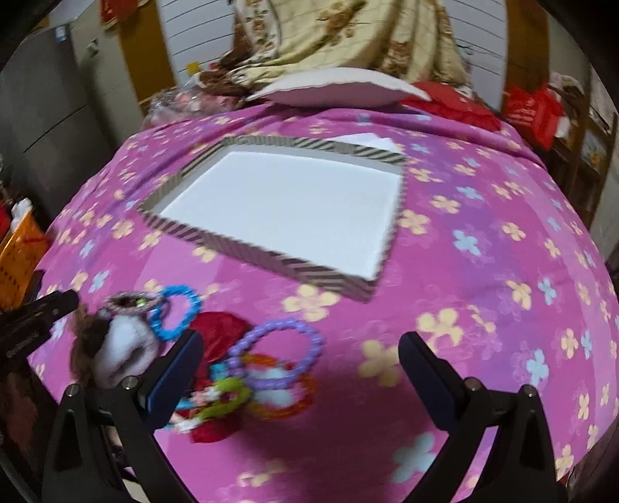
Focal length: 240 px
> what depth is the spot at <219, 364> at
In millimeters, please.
166mm.
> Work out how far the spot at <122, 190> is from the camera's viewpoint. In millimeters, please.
387mm.
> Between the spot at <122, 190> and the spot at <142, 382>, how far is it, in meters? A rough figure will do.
0.50m.
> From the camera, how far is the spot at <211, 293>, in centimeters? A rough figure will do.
22cm.
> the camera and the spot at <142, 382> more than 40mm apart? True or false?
True.
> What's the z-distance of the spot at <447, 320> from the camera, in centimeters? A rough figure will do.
18cm.
